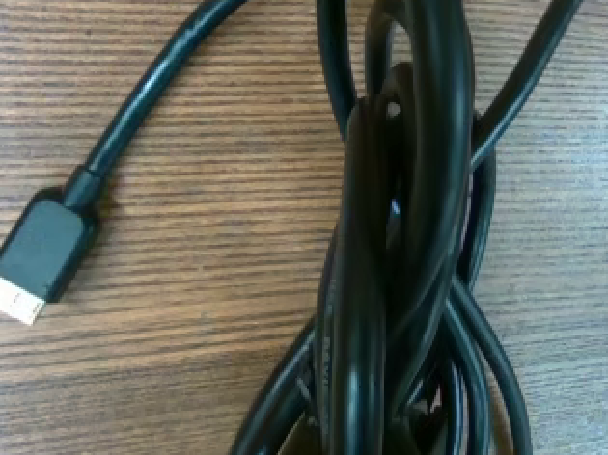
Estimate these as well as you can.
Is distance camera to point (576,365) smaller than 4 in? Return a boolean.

False

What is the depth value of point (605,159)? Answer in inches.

6.9 in

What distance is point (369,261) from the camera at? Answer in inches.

3.1 in

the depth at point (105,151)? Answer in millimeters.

141 mm

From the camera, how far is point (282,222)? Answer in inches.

6.2 in

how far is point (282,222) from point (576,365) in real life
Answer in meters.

0.106 m

